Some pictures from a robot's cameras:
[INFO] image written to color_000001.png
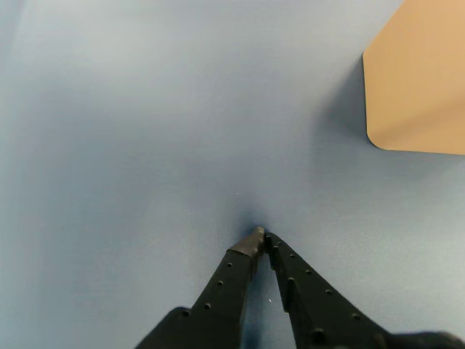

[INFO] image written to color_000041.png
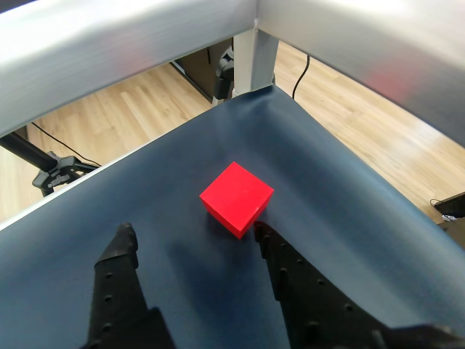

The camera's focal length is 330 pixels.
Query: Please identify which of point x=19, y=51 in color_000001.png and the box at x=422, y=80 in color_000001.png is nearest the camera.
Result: The closer one is the box at x=422, y=80 in color_000001.png.
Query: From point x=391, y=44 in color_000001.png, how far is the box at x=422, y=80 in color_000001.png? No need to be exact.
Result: It's about 31 millimeters.
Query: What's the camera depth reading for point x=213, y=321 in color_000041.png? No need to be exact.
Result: Close to 135 millimeters.
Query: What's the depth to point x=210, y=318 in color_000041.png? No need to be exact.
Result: Approximately 135 millimeters.
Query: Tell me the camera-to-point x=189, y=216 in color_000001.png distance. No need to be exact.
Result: Point x=189, y=216 in color_000001.png sits about 152 millimeters away.
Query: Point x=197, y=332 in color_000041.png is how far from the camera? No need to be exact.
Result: I'd estimate 131 millimeters.
